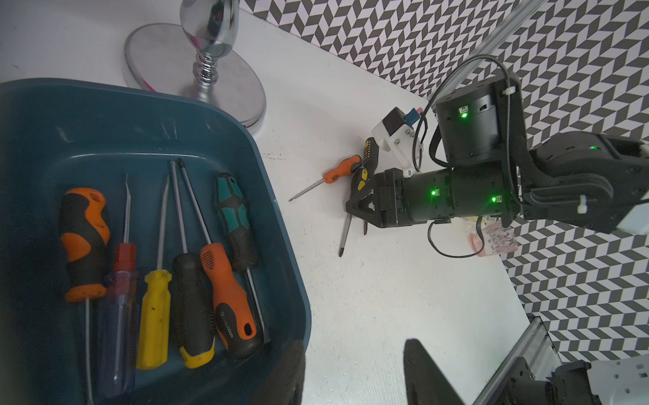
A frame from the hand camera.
would 130 millimetres of forward travel leave the gripper short of the screwdriver at column 348, row 166
Answer yes or no. -> yes
What lateral offset do the fingertips have to make up to be aligned with the screwdriver at column 348, row 166 in mm? -> 12 millimetres to the right
